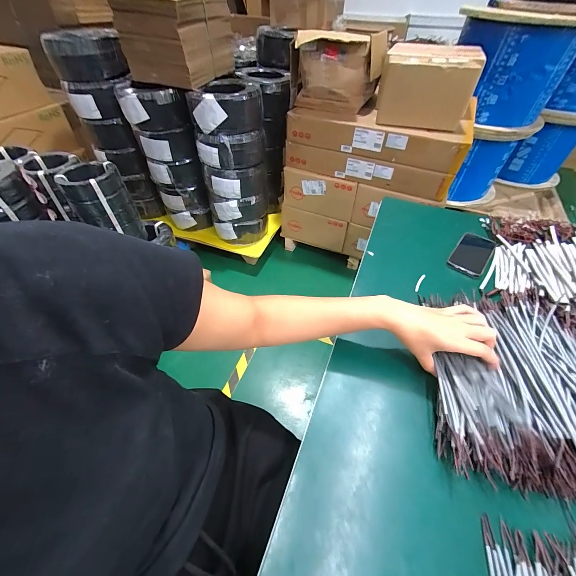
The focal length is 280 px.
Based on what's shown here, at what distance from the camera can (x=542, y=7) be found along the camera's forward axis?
53.03 inches

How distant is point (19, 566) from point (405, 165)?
1.395 metres

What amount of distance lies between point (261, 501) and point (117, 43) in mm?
1906

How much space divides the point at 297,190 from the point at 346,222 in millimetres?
317

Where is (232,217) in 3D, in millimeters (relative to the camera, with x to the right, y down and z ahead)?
(-303, -385, 1509)

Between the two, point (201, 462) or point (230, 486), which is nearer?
point (201, 462)

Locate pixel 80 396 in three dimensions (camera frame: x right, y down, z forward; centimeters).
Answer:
(-14.0, 7.4, 18.7)

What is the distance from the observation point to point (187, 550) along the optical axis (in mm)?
336

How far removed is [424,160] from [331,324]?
41.51 inches

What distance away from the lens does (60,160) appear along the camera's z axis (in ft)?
3.391

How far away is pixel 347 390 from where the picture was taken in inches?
16.74

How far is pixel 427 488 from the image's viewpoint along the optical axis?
0.345 m

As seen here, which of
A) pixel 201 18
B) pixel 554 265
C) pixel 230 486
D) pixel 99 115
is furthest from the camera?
pixel 99 115

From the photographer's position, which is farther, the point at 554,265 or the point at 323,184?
the point at 323,184

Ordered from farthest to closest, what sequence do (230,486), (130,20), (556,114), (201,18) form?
1. (556,114)
2. (201,18)
3. (130,20)
4. (230,486)

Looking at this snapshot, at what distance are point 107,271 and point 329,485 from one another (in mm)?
348

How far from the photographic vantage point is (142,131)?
4.366 feet

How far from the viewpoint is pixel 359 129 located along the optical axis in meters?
1.189

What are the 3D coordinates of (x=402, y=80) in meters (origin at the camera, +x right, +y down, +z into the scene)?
(0.475, -0.860, 1.146)

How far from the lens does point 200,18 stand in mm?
1209

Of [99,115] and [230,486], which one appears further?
[99,115]

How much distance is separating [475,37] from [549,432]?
196.8 centimetres

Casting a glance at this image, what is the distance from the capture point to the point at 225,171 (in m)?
1.343
